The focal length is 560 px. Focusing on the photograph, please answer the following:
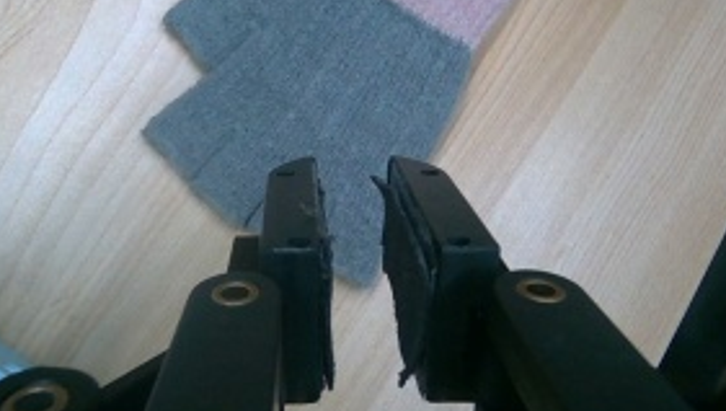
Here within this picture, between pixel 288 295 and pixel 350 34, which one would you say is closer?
pixel 288 295

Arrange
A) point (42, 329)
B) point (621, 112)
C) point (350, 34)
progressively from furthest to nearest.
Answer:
point (621, 112) → point (350, 34) → point (42, 329)

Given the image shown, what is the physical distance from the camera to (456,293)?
3.24 inches

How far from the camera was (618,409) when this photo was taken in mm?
57

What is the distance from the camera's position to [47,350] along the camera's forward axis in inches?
6.84

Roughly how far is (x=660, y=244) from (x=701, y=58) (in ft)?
0.276

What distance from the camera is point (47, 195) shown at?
0.603 ft

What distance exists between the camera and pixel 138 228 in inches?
7.38

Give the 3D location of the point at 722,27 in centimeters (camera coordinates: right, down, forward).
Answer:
(15.2, -7.6, 25.3)

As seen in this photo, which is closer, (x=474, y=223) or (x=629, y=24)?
(x=474, y=223)

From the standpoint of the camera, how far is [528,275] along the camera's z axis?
8.1cm

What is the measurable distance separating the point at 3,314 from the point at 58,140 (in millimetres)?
61

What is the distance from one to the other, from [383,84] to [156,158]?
3.40 inches

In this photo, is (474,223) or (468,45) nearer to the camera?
(474,223)

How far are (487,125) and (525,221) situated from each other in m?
0.039

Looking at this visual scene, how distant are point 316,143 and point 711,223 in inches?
6.27

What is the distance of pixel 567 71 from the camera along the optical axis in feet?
0.766

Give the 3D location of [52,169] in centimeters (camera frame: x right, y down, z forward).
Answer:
(-10.8, -1.3, 18.6)

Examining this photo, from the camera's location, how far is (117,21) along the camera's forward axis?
0.201 meters

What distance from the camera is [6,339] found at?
17.2cm

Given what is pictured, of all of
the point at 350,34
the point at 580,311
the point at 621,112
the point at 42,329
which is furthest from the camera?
the point at 621,112

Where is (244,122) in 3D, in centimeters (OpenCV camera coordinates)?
(-4.2, -2.9, 19.6)

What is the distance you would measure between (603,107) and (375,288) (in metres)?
0.119
